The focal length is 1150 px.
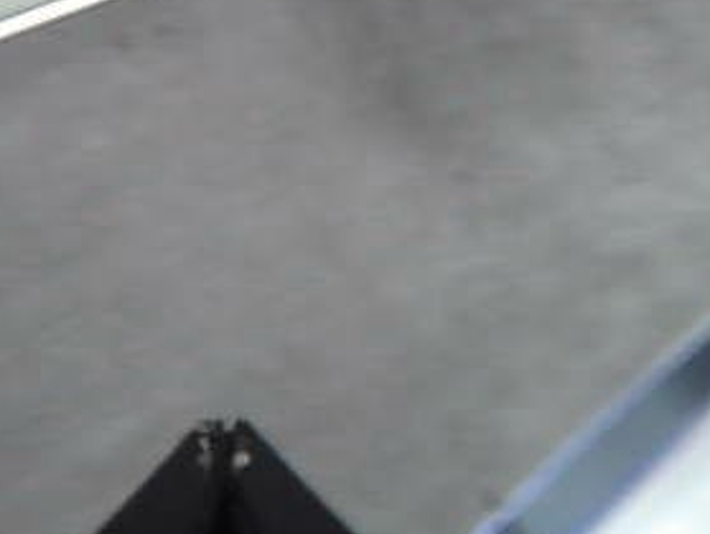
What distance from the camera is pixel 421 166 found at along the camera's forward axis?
568 millimetres

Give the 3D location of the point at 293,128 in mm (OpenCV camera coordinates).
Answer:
(-28, -65, 535)

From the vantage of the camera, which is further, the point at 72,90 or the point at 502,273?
the point at 502,273

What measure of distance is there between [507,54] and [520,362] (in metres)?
0.18

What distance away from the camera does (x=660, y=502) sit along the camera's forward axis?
1.862 feet

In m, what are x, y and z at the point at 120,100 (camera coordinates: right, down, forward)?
(-0.101, -0.072, 0.489)

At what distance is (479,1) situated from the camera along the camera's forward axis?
2.113 feet

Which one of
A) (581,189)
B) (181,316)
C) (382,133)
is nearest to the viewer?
(181,316)

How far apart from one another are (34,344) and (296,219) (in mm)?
139

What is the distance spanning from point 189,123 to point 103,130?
43 millimetres

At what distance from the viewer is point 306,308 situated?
49.7 cm

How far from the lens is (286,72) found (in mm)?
547

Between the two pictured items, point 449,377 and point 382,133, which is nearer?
point 449,377

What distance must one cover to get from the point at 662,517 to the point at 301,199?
8.87 inches

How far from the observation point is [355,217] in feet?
1.75

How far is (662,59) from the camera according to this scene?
710 millimetres

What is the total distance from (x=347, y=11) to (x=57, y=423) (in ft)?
0.90

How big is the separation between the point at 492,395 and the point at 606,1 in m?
0.29

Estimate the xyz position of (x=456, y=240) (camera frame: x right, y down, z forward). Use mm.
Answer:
(48, -13, 560)

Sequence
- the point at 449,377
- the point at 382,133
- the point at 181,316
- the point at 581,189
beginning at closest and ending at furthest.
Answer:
1. the point at 181,316
2. the point at 449,377
3. the point at 382,133
4. the point at 581,189

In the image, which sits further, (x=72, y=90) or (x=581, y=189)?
(x=581, y=189)

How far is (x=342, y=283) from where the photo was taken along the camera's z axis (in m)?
0.51

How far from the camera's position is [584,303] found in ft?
1.93
